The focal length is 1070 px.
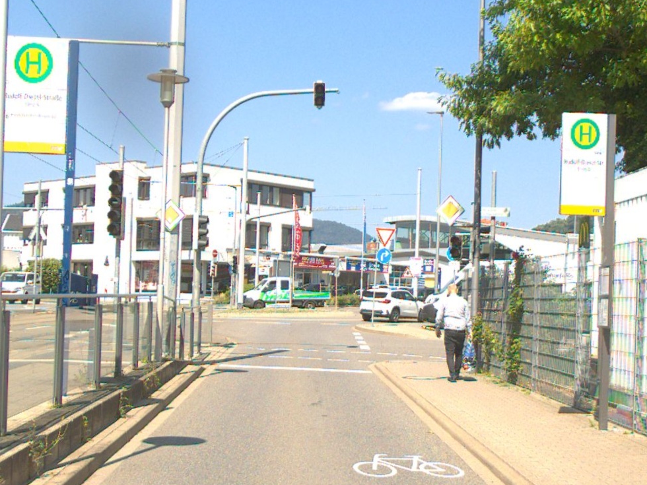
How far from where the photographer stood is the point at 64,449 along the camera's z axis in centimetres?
908

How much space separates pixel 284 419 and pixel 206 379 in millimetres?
5381

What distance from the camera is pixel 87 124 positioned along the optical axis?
1143cm

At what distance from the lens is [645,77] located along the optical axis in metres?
17.2

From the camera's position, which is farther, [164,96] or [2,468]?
[164,96]

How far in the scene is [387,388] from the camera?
689 inches

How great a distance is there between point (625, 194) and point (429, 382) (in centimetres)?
542

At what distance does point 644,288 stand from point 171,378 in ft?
25.7

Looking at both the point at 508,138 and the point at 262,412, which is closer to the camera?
the point at 262,412

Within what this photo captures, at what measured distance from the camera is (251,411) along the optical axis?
45.2 feet

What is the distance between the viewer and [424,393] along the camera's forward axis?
16.2 meters

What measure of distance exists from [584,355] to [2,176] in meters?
8.95

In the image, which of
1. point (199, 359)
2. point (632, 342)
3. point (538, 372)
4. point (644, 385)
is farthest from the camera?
point (199, 359)

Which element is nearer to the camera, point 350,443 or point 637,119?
point 350,443

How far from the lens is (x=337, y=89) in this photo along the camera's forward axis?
1055 inches

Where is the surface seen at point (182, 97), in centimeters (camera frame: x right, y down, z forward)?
(-266, -260, 2032)

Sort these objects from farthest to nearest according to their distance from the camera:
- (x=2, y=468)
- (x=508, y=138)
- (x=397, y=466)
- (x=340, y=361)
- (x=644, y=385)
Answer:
1. (x=340, y=361)
2. (x=508, y=138)
3. (x=644, y=385)
4. (x=397, y=466)
5. (x=2, y=468)

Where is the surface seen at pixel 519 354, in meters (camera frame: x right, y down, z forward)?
(3.31, 1.79, 17.87)

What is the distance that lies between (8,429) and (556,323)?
9549 millimetres

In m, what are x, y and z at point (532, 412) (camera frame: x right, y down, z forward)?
(2.64, 2.05, 13.38)

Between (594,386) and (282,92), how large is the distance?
1483 cm

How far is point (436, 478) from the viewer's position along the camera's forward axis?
29.3 ft

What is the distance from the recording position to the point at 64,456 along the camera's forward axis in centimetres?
899
